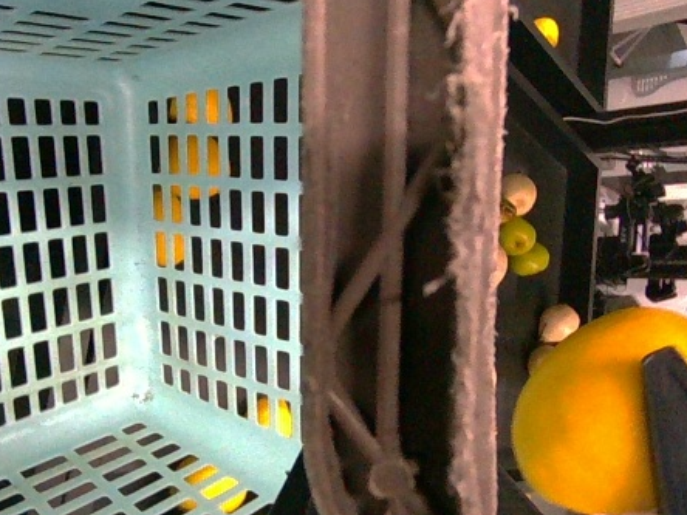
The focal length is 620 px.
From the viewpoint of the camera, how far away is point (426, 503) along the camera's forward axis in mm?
70

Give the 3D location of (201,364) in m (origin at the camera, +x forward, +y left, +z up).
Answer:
(0.350, 0.081, -0.061)

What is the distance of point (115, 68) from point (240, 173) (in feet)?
0.279

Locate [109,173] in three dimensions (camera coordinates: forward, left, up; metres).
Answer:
(0.336, 0.129, 0.046)

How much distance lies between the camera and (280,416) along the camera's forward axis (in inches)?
12.76

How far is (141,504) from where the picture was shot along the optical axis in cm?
29.7

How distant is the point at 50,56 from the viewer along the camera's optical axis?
0.285 metres

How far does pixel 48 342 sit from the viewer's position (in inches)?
13.02

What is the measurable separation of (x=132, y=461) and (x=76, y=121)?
0.184 metres

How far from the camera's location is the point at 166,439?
0.346 metres

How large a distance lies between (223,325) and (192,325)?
0.084 feet

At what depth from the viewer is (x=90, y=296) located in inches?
13.57

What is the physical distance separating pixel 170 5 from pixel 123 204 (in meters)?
0.146

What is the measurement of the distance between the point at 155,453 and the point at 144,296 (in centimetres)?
9.1

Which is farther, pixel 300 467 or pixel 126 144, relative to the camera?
pixel 126 144

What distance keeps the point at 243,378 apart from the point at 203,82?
0.507ft

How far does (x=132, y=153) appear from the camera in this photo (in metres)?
0.341

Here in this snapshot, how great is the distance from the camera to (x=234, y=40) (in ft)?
0.881

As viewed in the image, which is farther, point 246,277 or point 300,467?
point 246,277

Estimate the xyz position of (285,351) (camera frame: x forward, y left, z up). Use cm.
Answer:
(31.1, 3.0, -4.8)

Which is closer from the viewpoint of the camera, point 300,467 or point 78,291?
point 300,467
